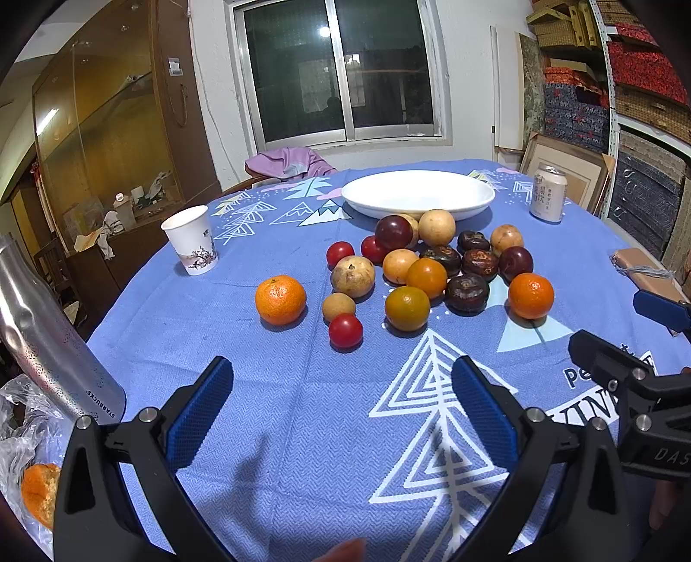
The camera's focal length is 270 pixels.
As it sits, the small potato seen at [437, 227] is 4.9 cm tall.
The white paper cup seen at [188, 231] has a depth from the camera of 30.3 cm.
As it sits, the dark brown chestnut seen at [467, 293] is 2.2 cm tall.
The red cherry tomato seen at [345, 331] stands 2.2 cm high.
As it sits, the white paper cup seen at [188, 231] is 7.9 cm tall.
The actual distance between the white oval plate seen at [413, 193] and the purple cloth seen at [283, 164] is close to 85.1 cm.
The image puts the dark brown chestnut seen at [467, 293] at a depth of 21.3 cm.
